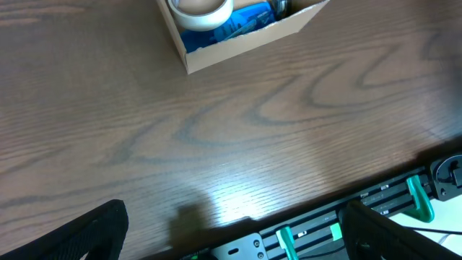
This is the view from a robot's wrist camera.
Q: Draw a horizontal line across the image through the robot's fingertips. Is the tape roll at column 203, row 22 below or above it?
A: Above
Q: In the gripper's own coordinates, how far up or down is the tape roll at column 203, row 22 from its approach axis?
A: 2.5 inches up
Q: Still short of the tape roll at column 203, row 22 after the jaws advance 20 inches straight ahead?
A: No
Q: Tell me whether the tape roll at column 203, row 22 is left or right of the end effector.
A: Left
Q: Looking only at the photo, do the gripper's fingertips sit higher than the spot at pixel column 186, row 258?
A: Yes
